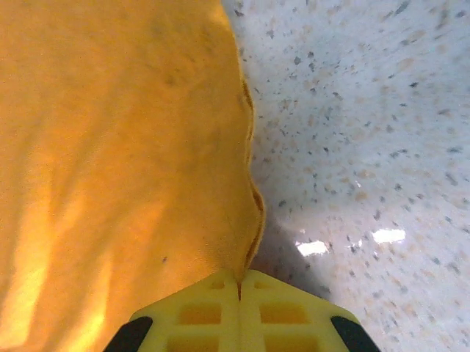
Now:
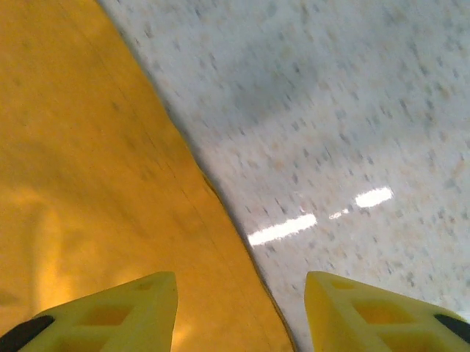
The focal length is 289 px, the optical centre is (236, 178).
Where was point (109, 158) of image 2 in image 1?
[155, 153]
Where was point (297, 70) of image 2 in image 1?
[414, 87]
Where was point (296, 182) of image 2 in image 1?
[377, 220]
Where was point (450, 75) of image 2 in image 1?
out of view
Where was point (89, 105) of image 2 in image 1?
[146, 87]
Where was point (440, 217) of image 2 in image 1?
out of view
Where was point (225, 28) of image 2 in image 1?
[336, 22]
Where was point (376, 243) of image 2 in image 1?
[457, 306]
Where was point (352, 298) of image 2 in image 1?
on the gripper
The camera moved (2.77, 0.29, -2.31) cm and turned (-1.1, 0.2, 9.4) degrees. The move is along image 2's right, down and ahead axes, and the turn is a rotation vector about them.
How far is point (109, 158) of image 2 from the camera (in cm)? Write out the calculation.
In image 1: (155, 153)
Lens distortion: small
Corrected for the turn = (155, 153) rotated by (1.1, -0.2, -9.4) degrees = (150, 161)
Shift in x = 150 - 109 = 41 px
Pixels from centre = 150 - 236 = -86 px
Depth = (focal length · move right - pixels from centre · move ahead) / shift = (289 · 2.77 - (-86) · (-2.31)) / 41 = (800.53 - 198.66) / 41 = 601.87 / 41 = 14.7 cm
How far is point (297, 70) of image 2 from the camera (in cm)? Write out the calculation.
In image 1: (414, 87)
Lens distortion: small
Corrected for the turn = (414, 87) rotated by (1.1, -0.2, -9.4) degrees = (396, 53)
Shift in x = 396 - 297 = 99 px
Pixels from centre = 396 - 236 = 160 px
Depth = (focal length · move right - pixels from centre · move ahead) / shift = (289 · 2.77 - 160 · (-2.31)) / 99 = (800.53 - (-369.6)) / 99 = 1170.13 / 99 = 11.8 cm
